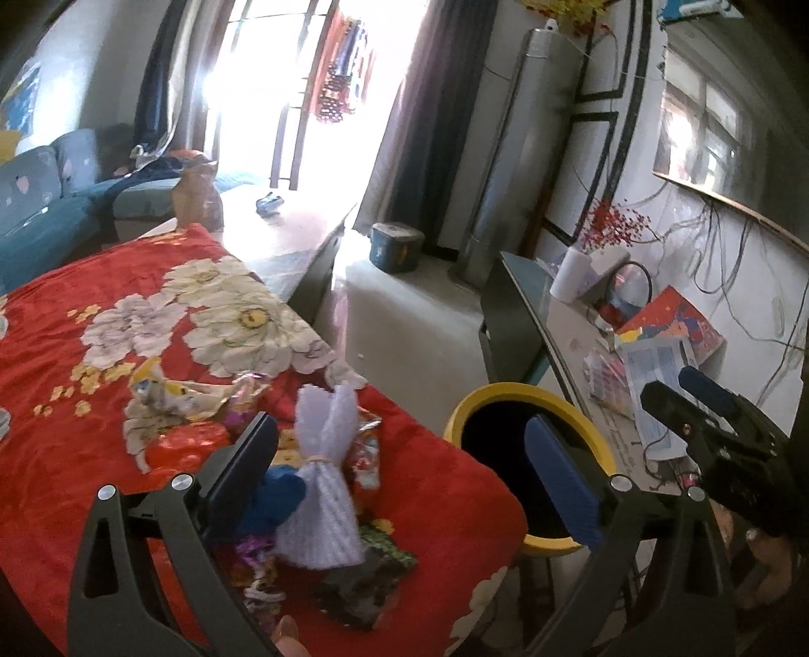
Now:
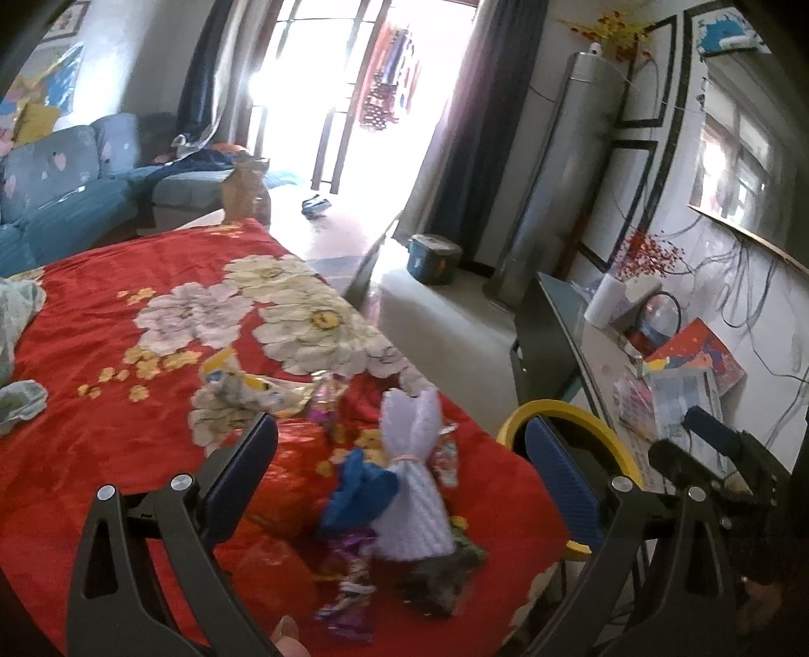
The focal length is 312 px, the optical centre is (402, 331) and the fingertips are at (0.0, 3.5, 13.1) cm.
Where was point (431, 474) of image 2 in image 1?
[344, 475]
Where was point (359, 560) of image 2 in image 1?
[260, 567]
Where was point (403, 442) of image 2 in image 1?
[315, 442]
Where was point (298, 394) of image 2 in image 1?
[216, 397]
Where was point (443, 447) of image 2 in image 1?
[364, 445]
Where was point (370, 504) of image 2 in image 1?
[271, 509]
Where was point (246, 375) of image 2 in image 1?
[169, 382]
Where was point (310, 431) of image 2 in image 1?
[213, 434]
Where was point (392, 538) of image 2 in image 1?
[300, 545]
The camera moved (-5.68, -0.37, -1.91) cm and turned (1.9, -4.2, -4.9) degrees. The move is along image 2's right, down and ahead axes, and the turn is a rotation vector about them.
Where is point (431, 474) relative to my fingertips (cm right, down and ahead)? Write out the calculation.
Match in image 1: (344, 475)
Lens distortion: too large to triangulate
Depth ≈ 23.3 cm
Right of the camera ≈ 2.4 cm
Down from the camera ≈ 11.6 cm
Offset = (right, down, depth) - fingertips = (2.4, 11.6, 23.3) - (0.0, 3.5, 13.1) = (2.4, 8.1, 10.2) cm
Would the fingertips close on that exact spot? no
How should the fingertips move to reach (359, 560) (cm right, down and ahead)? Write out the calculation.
Match in image 1: (260, 567)
Lens distortion: too large to triangulate
Depth ≈ 14.5 cm
Right of the camera ≈ -2.5 cm
Down from the camera ≈ 13.4 cm
Offset = (right, down, depth) - fingertips = (-2.5, 13.4, 14.5) - (0.0, 3.5, 13.1) = (-2.5, 9.9, 1.4) cm
Would the fingertips close on that exact spot? no
